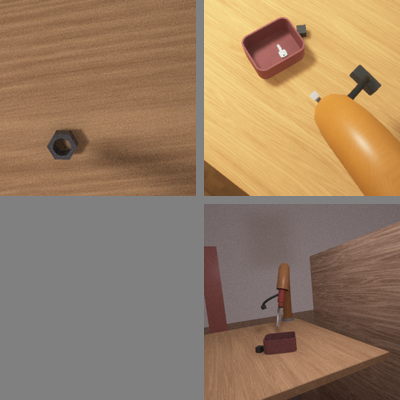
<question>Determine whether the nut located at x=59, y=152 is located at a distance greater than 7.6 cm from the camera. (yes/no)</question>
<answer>yes</answer>
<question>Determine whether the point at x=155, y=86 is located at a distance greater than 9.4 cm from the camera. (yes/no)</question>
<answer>yes</answer>
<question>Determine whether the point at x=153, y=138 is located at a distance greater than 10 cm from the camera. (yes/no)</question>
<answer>yes</answer>
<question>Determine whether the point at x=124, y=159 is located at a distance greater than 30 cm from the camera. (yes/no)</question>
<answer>no</answer>
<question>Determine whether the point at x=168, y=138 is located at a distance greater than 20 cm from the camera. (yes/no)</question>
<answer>no</answer>
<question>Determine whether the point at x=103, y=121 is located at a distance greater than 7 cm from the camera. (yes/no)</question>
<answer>yes</answer>
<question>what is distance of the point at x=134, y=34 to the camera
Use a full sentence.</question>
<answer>Judging by eye, the point at x=134, y=34 is 15.2 cm from the camera.</answer>
